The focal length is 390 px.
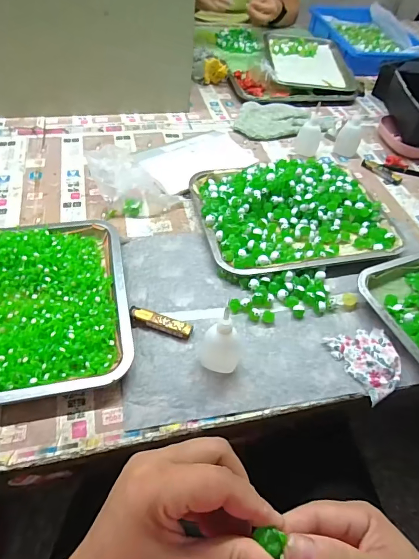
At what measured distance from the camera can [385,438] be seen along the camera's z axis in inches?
43.45

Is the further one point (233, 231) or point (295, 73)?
point (295, 73)

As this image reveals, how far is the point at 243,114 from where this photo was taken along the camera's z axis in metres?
0.810

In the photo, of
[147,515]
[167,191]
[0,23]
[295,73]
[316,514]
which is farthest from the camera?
[295,73]

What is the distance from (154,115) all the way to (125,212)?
30.8cm

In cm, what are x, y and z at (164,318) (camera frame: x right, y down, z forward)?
(-5.5, 4.7, 47.5)

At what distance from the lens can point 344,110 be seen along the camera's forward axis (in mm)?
904

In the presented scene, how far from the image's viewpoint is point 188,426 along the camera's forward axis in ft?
1.329

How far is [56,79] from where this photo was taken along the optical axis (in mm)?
813

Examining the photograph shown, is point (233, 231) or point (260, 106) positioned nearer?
point (233, 231)

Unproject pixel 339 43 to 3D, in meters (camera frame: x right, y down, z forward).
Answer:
(0.345, -0.626, 1.039)

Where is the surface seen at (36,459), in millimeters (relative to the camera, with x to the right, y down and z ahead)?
(-165, 171, 372)

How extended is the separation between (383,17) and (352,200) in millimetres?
861

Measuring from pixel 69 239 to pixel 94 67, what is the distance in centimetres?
46.1

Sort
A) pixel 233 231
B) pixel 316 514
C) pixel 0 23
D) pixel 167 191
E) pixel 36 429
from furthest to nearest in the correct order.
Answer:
pixel 0 23
pixel 167 191
pixel 233 231
pixel 36 429
pixel 316 514

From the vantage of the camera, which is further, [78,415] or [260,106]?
[260,106]

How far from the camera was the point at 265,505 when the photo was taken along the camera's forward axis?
216 millimetres

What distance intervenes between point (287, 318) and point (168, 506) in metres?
0.335

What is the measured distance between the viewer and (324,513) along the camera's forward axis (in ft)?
0.781

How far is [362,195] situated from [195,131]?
1.146ft

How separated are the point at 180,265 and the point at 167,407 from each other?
0.669ft

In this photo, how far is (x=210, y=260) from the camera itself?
555 mm

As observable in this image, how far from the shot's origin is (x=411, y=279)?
554mm
